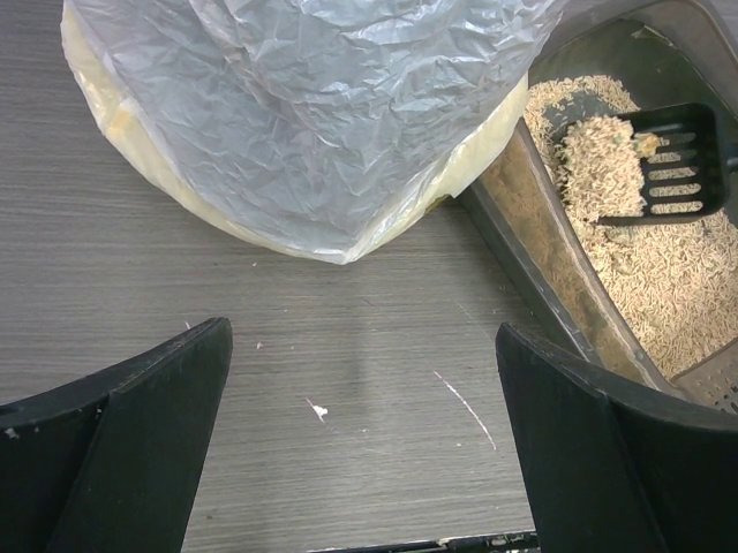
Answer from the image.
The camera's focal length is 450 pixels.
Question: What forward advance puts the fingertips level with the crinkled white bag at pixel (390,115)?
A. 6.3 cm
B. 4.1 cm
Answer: A. 6.3 cm

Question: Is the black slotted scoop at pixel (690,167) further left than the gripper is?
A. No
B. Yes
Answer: A. No

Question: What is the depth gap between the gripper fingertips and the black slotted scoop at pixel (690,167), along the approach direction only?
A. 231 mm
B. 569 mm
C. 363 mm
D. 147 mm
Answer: A. 231 mm

